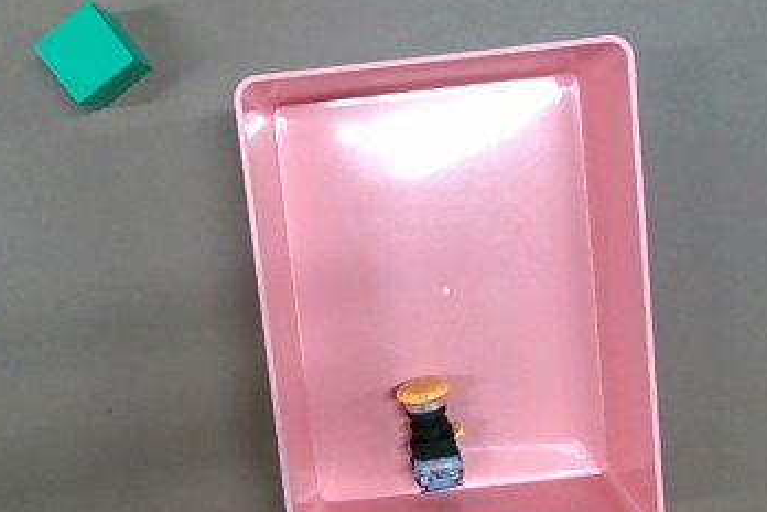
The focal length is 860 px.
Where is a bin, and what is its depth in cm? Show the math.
Location: (624, 296)
Opposite edges: (263, 331), (649, 288)
Size in pixels = √((649 - 263)² + (331 - 288)²) = 388 px
Real size ≈ 24.6 cm
Depth = focal length × real size / size in pixels = 860 × 24.6 / 388 = 54.5 cm
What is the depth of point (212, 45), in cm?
60.9
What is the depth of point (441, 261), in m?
0.624
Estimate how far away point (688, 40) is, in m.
0.601
